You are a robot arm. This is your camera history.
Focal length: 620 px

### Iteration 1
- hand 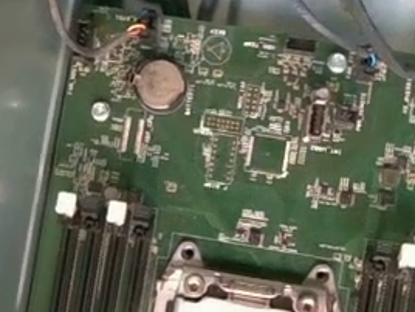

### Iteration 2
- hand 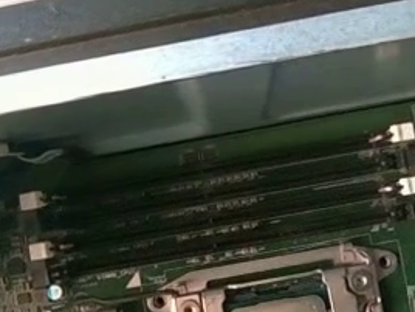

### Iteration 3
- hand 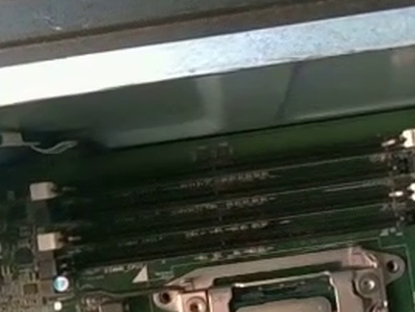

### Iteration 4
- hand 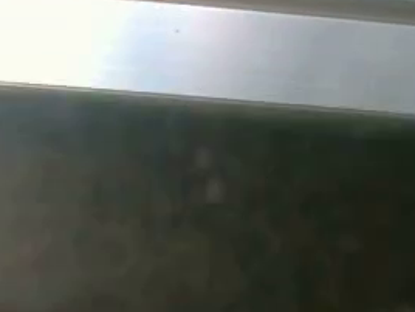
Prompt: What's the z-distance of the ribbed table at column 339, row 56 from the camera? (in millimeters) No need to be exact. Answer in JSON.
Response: {"answer_mm": 201}

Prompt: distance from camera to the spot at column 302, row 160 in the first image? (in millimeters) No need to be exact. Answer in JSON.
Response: {"answer_mm": 255}

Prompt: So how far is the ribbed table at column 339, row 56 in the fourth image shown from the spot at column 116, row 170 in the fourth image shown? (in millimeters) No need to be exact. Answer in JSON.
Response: {"answer_mm": 82}

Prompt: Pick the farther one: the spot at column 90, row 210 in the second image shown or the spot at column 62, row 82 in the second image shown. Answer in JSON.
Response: {"answer": "spot at column 90, row 210 in the second image shown"}

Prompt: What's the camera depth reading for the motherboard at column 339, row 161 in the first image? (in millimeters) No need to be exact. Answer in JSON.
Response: {"answer_mm": 254}

